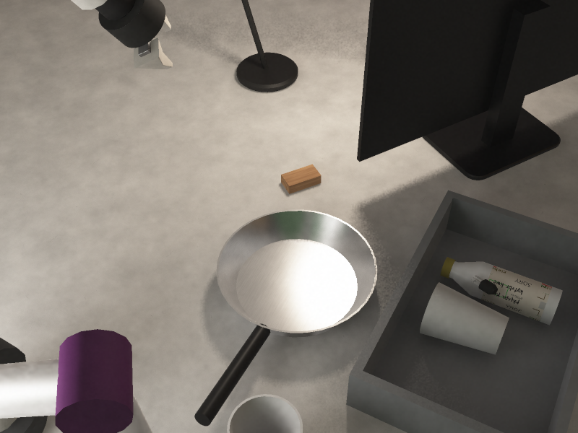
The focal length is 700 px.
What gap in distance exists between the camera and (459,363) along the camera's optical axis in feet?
3.223

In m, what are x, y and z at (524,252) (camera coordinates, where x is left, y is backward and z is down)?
(-0.372, -1.114, 0.057)

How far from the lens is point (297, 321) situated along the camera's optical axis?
1032mm

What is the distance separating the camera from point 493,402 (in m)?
0.940

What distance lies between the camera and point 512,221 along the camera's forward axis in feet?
3.555

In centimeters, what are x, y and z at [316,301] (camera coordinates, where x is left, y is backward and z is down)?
(-4.1, -105.8, 12.7)

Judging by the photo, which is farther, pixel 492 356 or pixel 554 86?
pixel 554 86

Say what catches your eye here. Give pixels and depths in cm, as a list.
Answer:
- bottle (509, 287): 101.3 cm
- pan (290, 283): 108.2 cm
- plug (485, 285): 100.1 cm
- cup (462, 320): 95.4 cm

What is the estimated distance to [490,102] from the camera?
1246 mm

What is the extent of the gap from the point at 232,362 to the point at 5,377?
439 millimetres

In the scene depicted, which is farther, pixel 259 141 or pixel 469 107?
pixel 259 141

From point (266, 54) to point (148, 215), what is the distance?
49.8 centimetres

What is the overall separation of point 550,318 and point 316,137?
21.59 inches

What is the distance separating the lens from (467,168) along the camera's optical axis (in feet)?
4.117

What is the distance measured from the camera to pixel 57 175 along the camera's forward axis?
1263 millimetres

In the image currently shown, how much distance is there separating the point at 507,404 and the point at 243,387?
354 millimetres

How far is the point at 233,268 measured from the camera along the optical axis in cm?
108.7

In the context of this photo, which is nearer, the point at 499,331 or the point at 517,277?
the point at 499,331
